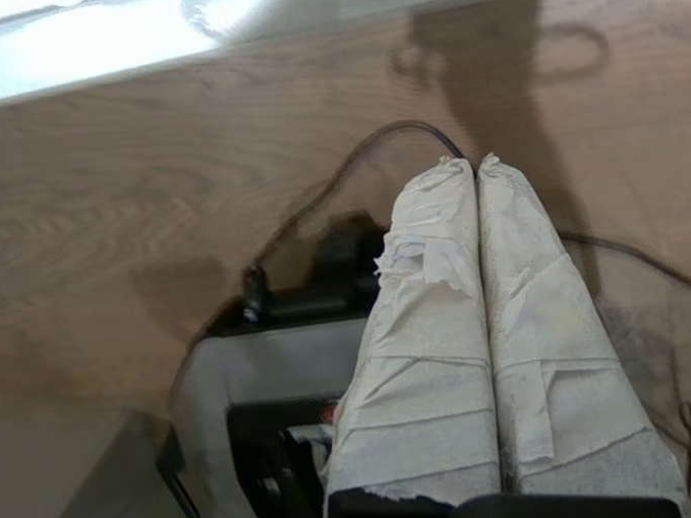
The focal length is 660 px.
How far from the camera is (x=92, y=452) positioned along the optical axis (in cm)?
111.0

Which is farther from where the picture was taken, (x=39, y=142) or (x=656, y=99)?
(x=39, y=142)

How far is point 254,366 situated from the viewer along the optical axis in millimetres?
711

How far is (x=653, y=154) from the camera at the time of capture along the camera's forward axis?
730mm

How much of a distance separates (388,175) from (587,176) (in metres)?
0.246

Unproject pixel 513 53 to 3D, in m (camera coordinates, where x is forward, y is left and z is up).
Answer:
(0.711, -0.188, 0.230)

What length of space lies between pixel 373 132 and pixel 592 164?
0.268 metres

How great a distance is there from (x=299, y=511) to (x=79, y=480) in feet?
1.349

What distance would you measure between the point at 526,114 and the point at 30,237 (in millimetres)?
753

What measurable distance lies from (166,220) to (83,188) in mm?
123

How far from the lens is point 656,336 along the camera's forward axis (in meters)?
0.859

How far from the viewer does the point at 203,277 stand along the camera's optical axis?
0.998 m

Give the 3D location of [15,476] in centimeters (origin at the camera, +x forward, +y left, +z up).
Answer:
(110.7, 51.0, -33.8)

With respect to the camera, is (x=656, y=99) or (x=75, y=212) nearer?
(x=656, y=99)

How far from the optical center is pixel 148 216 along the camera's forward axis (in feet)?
3.155

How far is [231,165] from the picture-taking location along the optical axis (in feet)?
2.890

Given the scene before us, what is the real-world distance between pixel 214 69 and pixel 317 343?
37.4cm

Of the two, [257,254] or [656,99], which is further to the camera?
[257,254]

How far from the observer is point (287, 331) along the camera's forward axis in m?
0.678

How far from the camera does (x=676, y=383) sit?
2.914 feet

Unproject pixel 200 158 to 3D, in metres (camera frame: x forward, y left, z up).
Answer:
(0.887, 0.187, 0.134)
